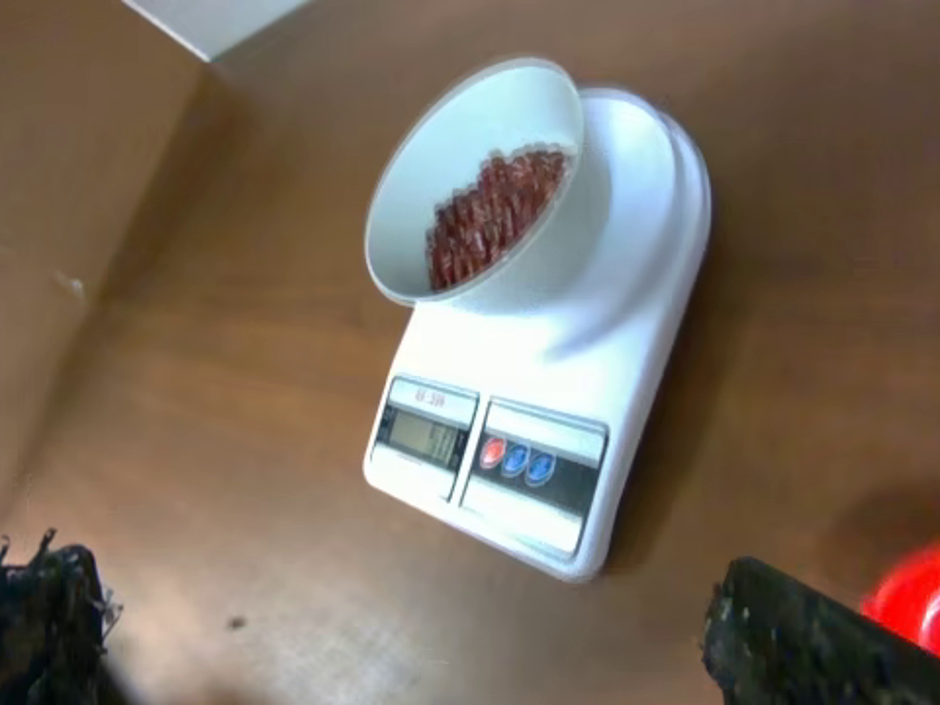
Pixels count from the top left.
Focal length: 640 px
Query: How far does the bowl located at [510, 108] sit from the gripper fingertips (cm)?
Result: 26.8
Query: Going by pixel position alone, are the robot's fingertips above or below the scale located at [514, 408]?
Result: below
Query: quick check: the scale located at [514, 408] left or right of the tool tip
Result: right
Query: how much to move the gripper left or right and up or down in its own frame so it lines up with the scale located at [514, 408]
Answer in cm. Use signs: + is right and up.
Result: 4.5, -7.6
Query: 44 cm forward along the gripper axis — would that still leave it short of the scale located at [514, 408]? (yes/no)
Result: no
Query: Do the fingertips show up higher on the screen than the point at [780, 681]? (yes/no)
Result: yes
